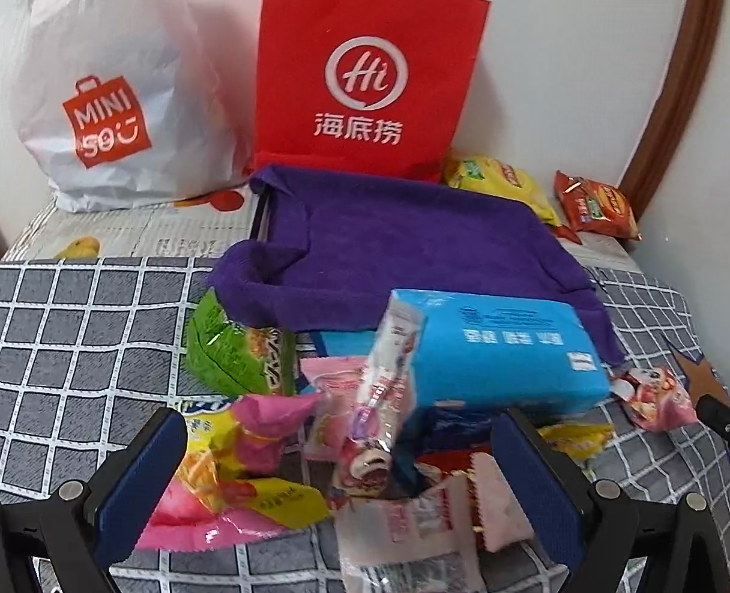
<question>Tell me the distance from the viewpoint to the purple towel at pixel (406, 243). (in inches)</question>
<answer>It's about 14.9 in away.</answer>
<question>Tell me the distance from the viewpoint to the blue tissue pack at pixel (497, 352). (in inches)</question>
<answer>It's about 8.4 in away.</answer>
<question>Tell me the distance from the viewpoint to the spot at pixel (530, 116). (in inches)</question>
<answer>It's about 19.5 in away.</answer>
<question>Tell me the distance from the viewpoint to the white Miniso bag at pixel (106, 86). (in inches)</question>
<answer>It's about 9.6 in away.</answer>
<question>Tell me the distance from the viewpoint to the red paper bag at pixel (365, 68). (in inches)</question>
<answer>It's about 13.0 in away.</answer>
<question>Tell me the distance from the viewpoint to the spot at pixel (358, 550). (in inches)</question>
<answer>It's about 6.3 in away.</answer>
